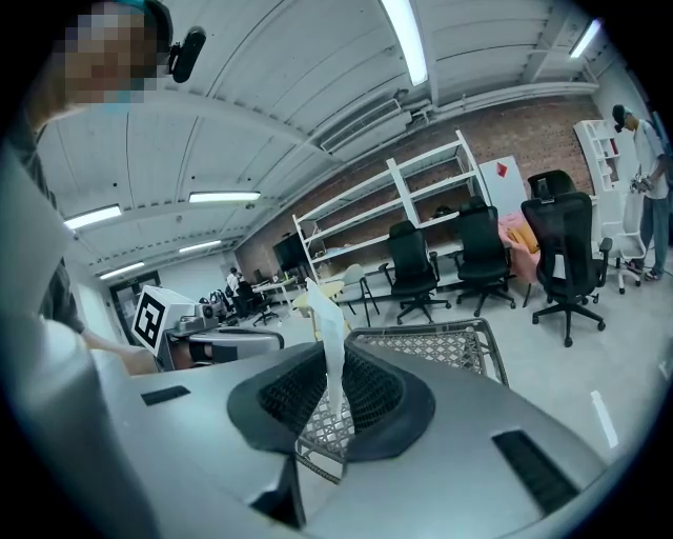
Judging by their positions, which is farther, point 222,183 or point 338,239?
point 338,239

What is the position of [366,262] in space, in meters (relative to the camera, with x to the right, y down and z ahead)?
(0.524, -0.071, 2.867)

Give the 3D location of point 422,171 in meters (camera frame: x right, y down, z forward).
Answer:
(1.262, -1.427, 2.007)

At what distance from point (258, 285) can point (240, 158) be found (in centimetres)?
361.6

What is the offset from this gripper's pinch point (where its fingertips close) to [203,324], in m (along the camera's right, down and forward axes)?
(-0.190, 0.033, 0.079)

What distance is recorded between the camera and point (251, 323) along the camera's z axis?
11.736 feet

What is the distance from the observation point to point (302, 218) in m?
2.674

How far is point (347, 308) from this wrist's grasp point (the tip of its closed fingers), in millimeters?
2511

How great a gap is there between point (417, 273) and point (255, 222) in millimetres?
4546

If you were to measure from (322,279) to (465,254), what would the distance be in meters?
2.234

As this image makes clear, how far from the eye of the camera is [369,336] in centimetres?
68.0

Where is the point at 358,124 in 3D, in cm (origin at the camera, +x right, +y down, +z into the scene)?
(26.8, -186.7, 167.7)

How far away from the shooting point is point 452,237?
2044mm

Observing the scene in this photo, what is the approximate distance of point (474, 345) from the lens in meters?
0.387

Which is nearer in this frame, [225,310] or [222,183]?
[222,183]

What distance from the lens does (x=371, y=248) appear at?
8.992 ft

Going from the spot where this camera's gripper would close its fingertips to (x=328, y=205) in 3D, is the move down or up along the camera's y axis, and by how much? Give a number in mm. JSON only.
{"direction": "up", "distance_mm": 1002}

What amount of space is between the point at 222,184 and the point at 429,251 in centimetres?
340.1

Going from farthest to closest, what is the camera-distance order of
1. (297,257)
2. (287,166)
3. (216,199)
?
(297,257), (287,166), (216,199)

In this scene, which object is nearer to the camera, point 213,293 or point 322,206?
point 322,206

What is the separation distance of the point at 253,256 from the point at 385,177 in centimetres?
463.7

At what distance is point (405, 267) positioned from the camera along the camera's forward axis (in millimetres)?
1823

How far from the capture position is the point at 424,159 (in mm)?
1594

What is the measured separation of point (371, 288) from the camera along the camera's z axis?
2591 millimetres

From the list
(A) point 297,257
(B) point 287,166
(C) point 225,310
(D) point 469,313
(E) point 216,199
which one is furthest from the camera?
(C) point 225,310

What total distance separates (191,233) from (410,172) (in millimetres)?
4908

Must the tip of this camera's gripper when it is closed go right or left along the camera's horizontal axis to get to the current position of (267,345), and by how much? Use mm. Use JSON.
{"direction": "left", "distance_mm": 72}
